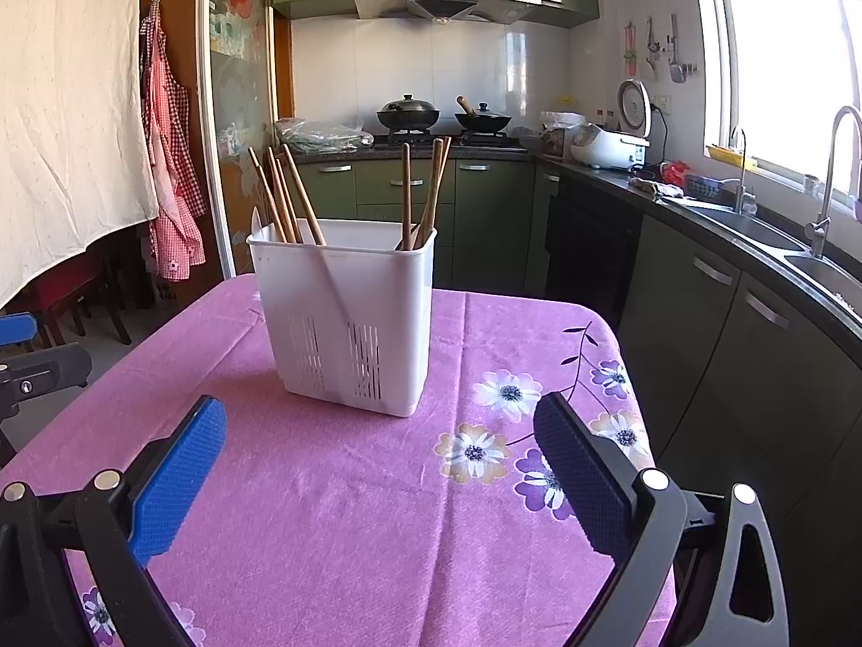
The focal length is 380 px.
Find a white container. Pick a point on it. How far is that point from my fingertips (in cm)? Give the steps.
Where the fingertips would meet: pixel (378, 400), depth ≈ 12.9 cm
White container: pixel (346, 308), depth ≈ 28.3 cm
Forward = object depth - fingertip depth = 28.3 - 12.9 = 15.4 cm
Right of the fingertips ≈ -2.3 cm
Down from the fingertips ≈ -2.7 cm
Distance = √(forward² + right² + down²) = √(15.4² + (-2.3)² + (-2.7)²) = 15.8 cm
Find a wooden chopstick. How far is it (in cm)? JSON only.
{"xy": [318, 235], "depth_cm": 29.4}
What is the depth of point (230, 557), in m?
0.200
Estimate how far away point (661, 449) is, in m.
0.736
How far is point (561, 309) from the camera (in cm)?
47.8
